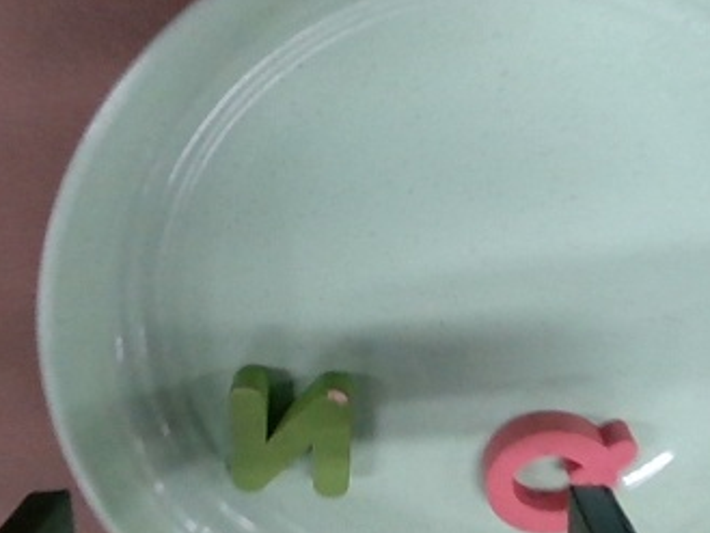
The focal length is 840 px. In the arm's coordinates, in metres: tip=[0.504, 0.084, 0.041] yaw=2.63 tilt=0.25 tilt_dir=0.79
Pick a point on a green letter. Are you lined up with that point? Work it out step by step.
Green letter: pixel (294, 430)
Where the gripper would land: (337, 406)
Gap right in the image ≈ -0.010 m
Gap up in the image ≈ -0.007 m
Image right, in the arm's axes = (cos(yaw), sin(yaw)) = (cos(2.63), sin(2.63)) = (-0.872, 0.490)
Image up, in the arm's axes = (-sin(yaw), cos(yaw)) = (-0.490, -0.872)
Move = gap right × image right + gap up × image up = -0.010 × (-0.872, 0.490) + (-0.007) × (-0.490, -0.872) = (0.012, 0.001) m
Goal = tip + move = (0.504, 0.084) + (0.012, 0.001) = (0.516, 0.085) m
Distance to move = √(0.012² + 0.001²) = 0.012 m
Lined up (within 0.02 m)? 0.012 < 0.02, so yes
